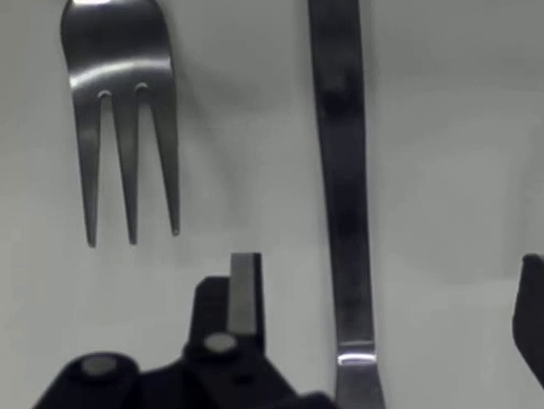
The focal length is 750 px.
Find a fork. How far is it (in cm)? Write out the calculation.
Location: (116, 36)
Edge pixels: (61, 31), (165, 18)
Span in pixels = √((165 - 61)² + (31 - 18)²) = 105 px
True span ≈ 2.4 cm
Depth = focal length × true span / span in pixels = 750 × 2.4 / 105 = 17.1 cm
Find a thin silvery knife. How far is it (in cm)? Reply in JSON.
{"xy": [342, 131], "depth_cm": 17.5}
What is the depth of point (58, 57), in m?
0.178
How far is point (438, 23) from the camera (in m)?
0.171
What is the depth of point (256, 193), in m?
0.180
